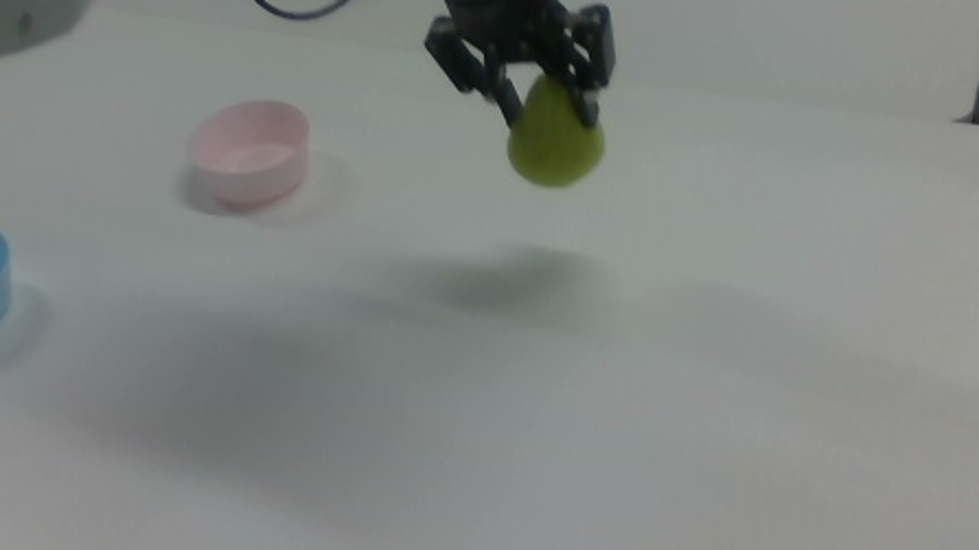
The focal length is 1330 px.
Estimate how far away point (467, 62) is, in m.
1.018
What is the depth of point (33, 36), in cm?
64.7
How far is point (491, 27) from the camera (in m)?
0.914
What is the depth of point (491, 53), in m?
0.961
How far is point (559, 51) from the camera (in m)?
0.970
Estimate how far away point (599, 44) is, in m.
0.927
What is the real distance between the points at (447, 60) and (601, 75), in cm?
11.6
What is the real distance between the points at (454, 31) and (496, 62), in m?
0.039
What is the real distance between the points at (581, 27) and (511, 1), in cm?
6.2
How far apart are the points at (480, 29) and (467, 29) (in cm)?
1.2
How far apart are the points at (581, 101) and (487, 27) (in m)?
0.112
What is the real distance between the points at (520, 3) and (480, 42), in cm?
7.1
